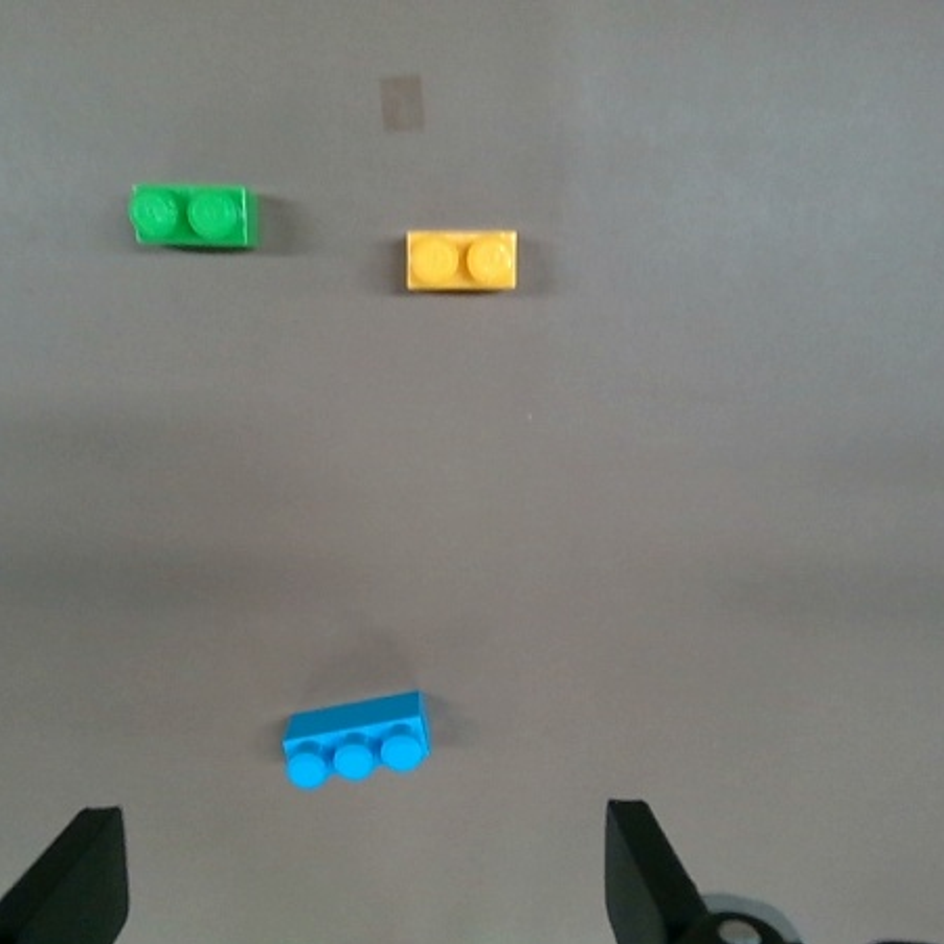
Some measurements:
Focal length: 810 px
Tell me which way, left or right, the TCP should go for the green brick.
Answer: left
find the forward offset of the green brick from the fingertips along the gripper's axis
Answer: 29.6 centimetres
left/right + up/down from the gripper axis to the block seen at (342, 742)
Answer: left 4.3 centimetres, then down 12.4 centimetres
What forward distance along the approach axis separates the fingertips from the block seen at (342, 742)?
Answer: 36.7 centimetres
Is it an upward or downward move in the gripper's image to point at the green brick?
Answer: up
